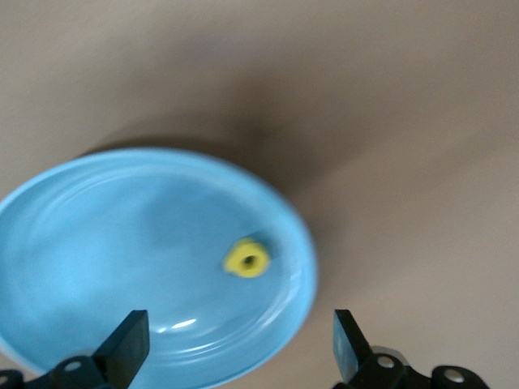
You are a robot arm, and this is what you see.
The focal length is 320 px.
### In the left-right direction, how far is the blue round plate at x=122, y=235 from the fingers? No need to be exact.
Left: 8 centimeters

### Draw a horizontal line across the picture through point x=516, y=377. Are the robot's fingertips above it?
Yes

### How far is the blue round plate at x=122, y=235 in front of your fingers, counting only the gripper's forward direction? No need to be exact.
3 centimeters

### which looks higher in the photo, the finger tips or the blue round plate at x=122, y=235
The blue round plate at x=122, y=235

